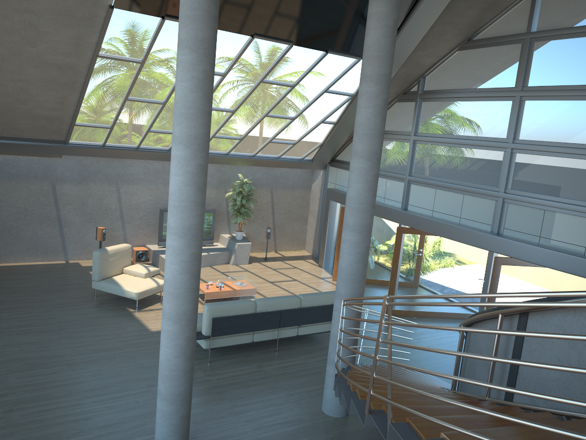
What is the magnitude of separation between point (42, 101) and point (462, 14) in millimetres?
7809

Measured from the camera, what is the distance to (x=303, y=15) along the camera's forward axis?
822 centimetres

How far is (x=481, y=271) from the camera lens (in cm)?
1119

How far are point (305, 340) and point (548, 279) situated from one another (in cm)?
442

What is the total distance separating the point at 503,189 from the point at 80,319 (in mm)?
7962

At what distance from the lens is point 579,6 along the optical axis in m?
7.96

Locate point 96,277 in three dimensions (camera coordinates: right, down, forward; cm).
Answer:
(-394, 114, 1019)

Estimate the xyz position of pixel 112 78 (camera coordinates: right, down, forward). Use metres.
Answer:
(-3.22, -2.52, 9.06)

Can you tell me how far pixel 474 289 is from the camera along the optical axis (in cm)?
1125

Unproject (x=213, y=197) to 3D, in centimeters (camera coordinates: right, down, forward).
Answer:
(-226, -65, 1448)

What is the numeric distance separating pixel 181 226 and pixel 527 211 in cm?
626

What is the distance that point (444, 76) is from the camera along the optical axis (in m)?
10.3

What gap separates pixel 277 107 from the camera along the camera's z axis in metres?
11.1

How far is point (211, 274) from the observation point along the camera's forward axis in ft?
42.2

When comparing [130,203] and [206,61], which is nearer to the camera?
[206,61]

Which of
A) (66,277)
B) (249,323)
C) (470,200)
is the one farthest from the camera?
(66,277)

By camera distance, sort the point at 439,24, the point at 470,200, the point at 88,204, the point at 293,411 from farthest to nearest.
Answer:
the point at 88,204, the point at 470,200, the point at 439,24, the point at 293,411

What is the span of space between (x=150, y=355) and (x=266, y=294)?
3970 mm

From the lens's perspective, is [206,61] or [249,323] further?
[249,323]

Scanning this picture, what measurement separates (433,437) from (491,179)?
7.44 m

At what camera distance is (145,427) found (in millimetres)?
6196

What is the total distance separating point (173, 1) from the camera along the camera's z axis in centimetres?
742

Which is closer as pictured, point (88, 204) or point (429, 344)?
point (429, 344)
